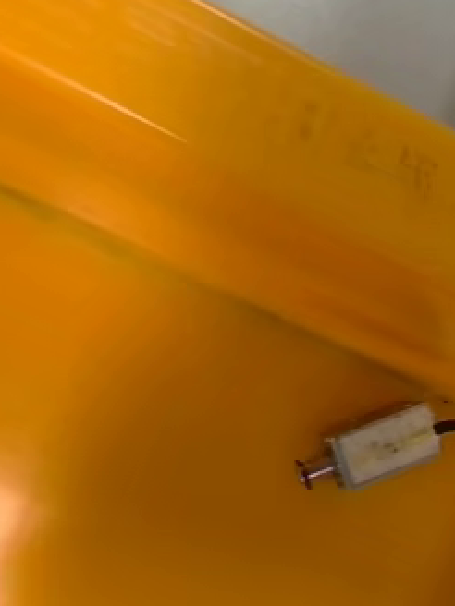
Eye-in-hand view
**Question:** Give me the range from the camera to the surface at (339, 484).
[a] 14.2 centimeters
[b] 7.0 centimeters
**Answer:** [a]

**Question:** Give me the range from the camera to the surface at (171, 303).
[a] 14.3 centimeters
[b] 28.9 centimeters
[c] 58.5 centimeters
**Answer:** [a]

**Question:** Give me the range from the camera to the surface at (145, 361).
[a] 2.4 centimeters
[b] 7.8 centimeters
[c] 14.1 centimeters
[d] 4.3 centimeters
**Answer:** [c]

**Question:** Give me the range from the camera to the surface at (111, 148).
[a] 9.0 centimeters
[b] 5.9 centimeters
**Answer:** [a]

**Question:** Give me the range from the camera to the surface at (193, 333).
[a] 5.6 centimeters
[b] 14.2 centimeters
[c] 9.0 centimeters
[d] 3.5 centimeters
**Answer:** [b]

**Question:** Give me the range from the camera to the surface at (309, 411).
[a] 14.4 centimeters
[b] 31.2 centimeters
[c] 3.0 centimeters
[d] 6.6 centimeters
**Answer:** [a]

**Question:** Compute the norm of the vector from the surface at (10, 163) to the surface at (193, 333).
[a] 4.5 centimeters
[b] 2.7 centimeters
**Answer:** [a]

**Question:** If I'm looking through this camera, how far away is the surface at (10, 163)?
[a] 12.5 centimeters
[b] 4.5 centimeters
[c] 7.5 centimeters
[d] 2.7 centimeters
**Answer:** [a]

